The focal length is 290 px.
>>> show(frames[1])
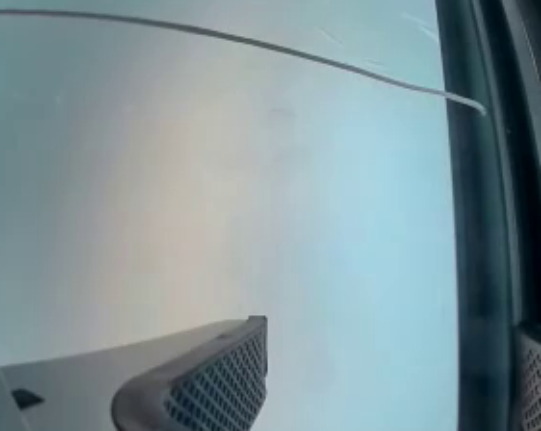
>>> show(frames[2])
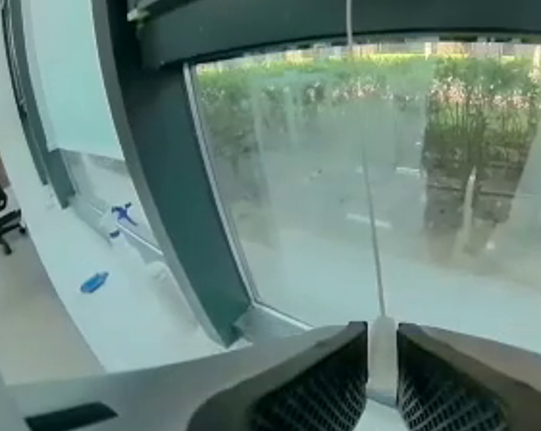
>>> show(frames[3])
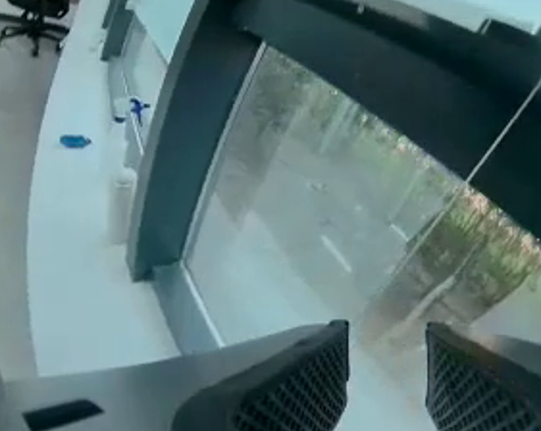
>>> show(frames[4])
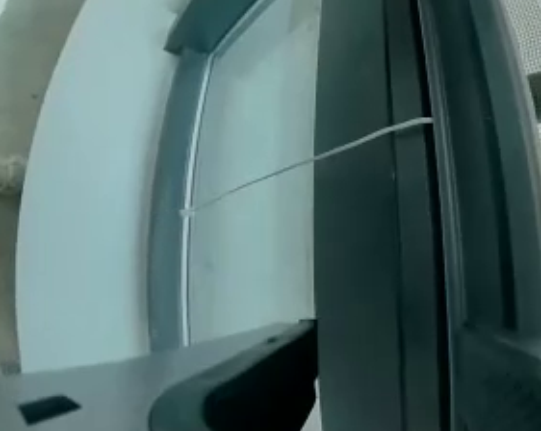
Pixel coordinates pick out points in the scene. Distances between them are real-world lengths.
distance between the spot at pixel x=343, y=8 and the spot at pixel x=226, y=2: 52 centimetres.
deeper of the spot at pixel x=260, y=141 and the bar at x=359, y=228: The spot at pixel x=260, y=141.
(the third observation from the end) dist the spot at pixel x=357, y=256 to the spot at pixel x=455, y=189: 22 centimetres.
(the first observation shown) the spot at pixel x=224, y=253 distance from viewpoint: 14 centimetres.
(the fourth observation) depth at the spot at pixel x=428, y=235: 10 centimetres.
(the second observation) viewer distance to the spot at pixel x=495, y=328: 37 centimetres.
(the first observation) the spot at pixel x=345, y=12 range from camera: 17 centimetres.
